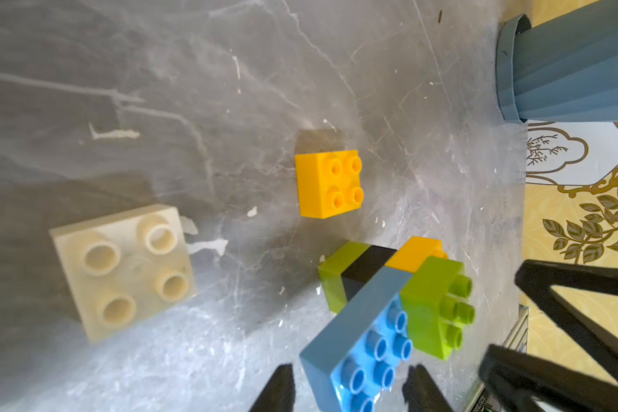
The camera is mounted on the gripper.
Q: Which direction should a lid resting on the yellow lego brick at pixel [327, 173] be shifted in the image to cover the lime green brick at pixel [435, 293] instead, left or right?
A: Right
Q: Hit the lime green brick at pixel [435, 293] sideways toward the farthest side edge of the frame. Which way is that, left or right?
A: Left
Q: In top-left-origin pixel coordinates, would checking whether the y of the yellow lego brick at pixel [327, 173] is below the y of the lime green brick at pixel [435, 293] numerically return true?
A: Yes
